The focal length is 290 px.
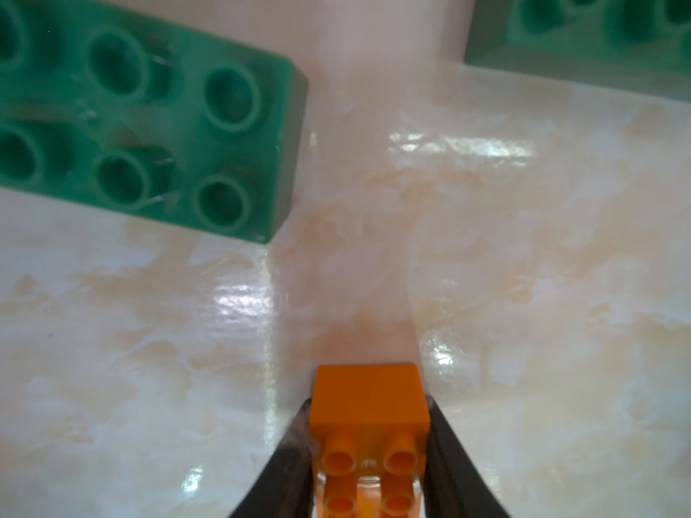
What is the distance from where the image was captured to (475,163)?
7.3 centimetres

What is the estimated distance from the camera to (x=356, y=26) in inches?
2.49

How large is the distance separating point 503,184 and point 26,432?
167mm

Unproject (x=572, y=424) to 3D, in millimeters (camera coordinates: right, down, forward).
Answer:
(85, 58, 105)

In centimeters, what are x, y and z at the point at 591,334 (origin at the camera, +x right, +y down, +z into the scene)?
(8.2, 2.3, 9.1)

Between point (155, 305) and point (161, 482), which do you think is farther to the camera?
point (161, 482)

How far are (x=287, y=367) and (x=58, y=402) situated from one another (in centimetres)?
7.4

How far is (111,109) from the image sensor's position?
51mm

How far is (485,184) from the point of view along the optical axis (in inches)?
2.96

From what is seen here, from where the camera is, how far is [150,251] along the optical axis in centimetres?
8.2

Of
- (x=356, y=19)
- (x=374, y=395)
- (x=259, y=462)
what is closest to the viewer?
(x=356, y=19)

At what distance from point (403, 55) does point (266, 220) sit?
4.7 cm

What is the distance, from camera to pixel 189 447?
0.108 meters

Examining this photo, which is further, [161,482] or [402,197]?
[161,482]

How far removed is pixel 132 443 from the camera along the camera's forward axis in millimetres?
107

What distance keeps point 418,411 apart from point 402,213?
0.164 feet

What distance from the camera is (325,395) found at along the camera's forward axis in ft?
0.276
